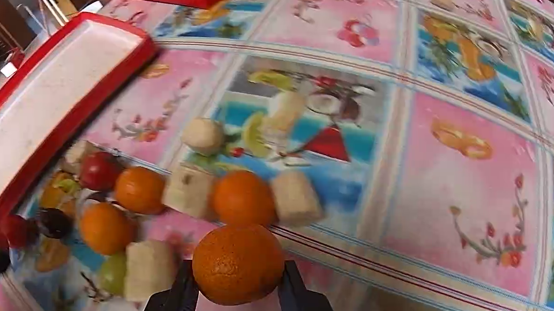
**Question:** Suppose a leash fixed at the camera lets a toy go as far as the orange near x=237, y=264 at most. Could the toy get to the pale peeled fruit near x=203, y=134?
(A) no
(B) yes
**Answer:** (A)

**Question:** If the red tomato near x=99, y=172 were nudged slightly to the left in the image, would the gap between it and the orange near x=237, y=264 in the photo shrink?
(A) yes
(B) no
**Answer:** (B)

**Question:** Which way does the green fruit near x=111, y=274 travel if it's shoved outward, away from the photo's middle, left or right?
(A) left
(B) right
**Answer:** (A)

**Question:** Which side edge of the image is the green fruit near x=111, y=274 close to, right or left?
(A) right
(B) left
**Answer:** (B)

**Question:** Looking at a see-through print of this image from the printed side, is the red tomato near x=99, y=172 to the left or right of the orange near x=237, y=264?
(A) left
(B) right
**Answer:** (A)

